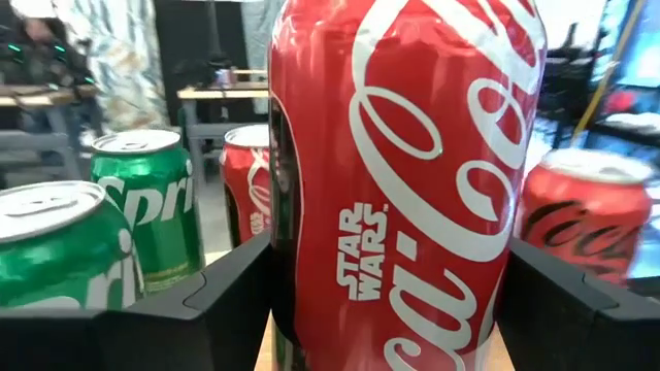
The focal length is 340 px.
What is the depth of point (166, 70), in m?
3.375
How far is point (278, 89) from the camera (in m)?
0.071
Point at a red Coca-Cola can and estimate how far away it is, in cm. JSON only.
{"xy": [414, 186], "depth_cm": 6.4}
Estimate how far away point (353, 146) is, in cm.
6.4
